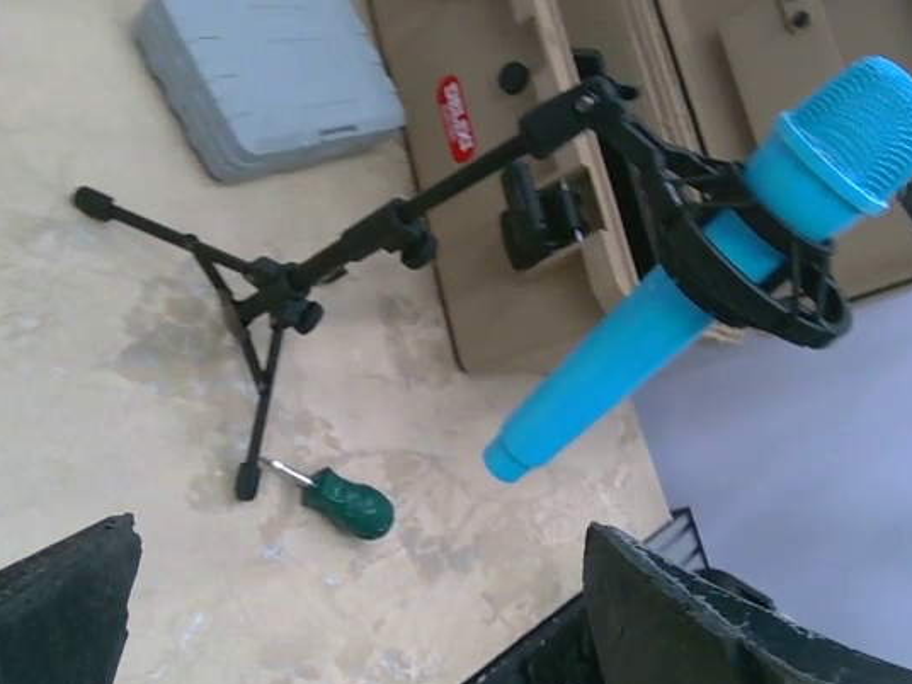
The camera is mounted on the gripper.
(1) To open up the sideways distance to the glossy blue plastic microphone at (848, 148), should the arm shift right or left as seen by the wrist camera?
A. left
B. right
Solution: A.
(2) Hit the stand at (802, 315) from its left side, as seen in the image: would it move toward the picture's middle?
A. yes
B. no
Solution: B.
